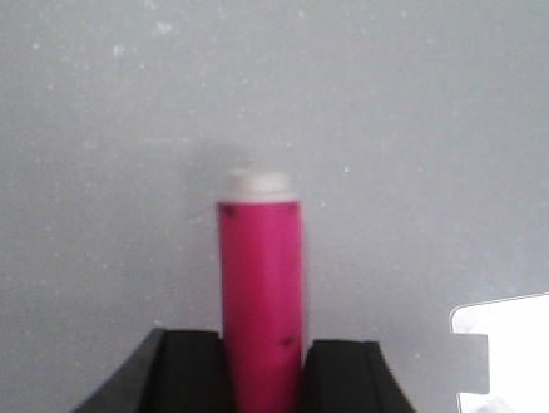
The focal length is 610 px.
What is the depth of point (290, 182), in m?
0.138
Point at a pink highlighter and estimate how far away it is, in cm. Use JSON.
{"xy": [257, 212], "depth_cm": 10.1}
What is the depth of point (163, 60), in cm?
13.4
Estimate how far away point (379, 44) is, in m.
0.135
